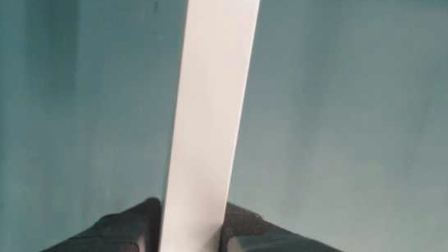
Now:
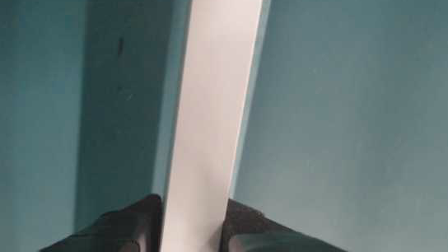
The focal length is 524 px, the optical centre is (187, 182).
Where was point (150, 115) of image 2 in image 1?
[170, 76]
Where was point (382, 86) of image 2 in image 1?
[307, 59]
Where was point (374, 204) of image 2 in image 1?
[305, 132]
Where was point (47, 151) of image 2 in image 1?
[109, 98]
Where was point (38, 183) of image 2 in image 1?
[103, 118]
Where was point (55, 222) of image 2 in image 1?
[112, 143]
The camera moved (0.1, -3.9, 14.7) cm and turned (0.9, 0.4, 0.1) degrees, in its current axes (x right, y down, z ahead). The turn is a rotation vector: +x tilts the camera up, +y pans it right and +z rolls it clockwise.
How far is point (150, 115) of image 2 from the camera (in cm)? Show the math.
Match in image 1: (170, 76)
Lens distortion: small
Corrected for the turn = (170, 76) rotated by (-0.9, -0.4, -0.1) degrees = (166, 85)
Disparity in y = 85 − 115 = -30 px
Pixels from centre = 85 − 182 = -97 px
Depth = (focal length × move down − pixels from centre × move ahead) / disparity = (524 × (-3.9) − (-97) × 14.7) / (-30) = (-2043.6 − (-1425.9)) / (-30) = -617.7 / (-30) = 20.6 cm
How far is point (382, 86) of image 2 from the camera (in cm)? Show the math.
Match in image 1: (307, 59)
Lens distortion: small
Corrected for the turn = (307, 59) rotated by (-0.9, -0.4, -0.1) degrees = (303, 68)
Disparity in x = 303 − 382 = -79 px
Pixels from centre = 303 − 187 = 116 px
Depth = (focal length × move right − pixels from centre × move ahead) / disparity = (524 × 0.1 − 116 × 14.7) / (-79) = (52.4 − 1705.2) / (-79) = -1652.8 / (-79) = 20.9 cm
